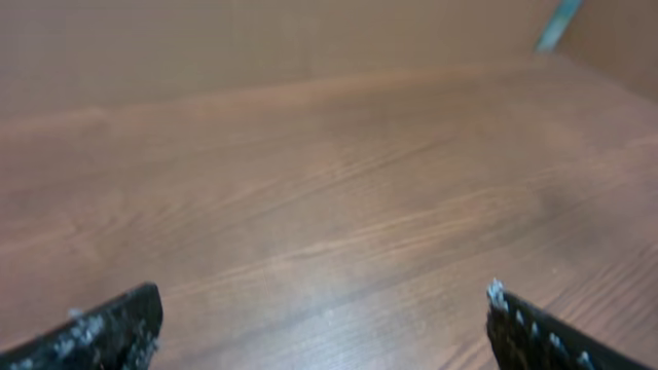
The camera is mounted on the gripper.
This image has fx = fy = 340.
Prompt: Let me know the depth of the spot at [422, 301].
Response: approximately 36.7 cm

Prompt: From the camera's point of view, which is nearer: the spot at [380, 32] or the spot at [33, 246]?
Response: the spot at [33, 246]

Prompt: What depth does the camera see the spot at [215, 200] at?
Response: approximately 43.5 cm

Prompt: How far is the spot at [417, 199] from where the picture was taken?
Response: approximately 47.2 cm

